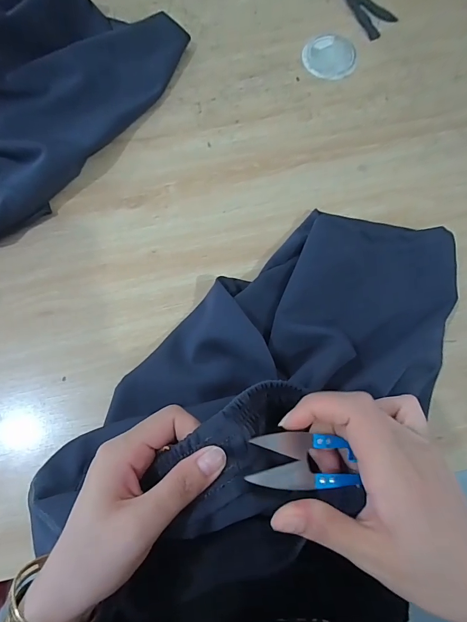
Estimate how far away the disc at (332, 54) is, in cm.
44.8
